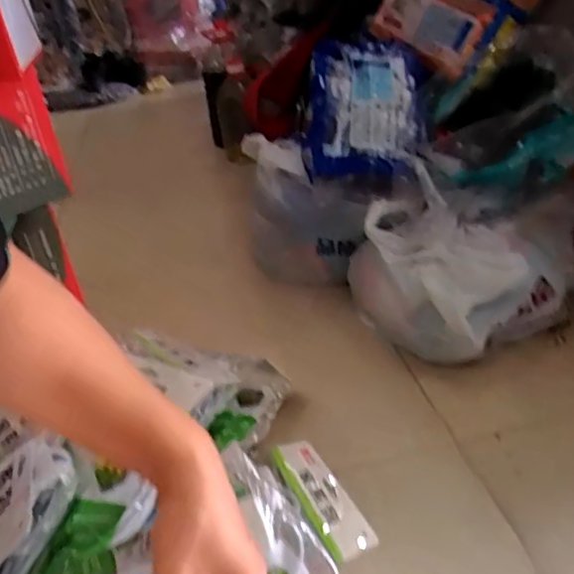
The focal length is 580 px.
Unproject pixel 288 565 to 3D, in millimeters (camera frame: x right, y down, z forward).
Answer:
(1, 253, 528)

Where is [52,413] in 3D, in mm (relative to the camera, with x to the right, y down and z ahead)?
(-142, 77, 353)

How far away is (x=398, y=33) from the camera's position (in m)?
0.95

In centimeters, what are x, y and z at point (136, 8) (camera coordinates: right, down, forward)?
(-61.1, -113.1, 236.3)

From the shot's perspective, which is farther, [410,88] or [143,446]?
[410,88]

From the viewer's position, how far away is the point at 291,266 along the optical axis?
105.6 centimetres

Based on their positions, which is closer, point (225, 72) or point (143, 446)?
point (143, 446)

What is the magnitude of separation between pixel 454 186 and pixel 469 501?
1.427 ft

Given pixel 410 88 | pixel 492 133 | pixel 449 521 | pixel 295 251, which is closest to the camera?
pixel 449 521

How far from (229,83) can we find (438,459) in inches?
46.57

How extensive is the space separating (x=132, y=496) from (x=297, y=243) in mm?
587

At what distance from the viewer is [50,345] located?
0.34 meters

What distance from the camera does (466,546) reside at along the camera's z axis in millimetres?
586

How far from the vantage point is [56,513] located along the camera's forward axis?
491mm

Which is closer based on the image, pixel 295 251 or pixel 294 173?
pixel 294 173

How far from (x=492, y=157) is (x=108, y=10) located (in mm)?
2082

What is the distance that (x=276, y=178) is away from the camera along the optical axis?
37.80 inches

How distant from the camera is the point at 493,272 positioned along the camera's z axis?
2.440ft

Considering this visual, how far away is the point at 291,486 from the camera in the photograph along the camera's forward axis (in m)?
0.65

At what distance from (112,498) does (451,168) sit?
62.7 centimetres

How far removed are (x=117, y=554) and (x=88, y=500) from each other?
0.12m

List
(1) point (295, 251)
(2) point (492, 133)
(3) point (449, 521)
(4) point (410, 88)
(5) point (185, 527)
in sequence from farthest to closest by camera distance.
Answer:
(1) point (295, 251), (4) point (410, 88), (2) point (492, 133), (3) point (449, 521), (5) point (185, 527)

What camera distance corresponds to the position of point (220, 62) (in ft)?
5.41
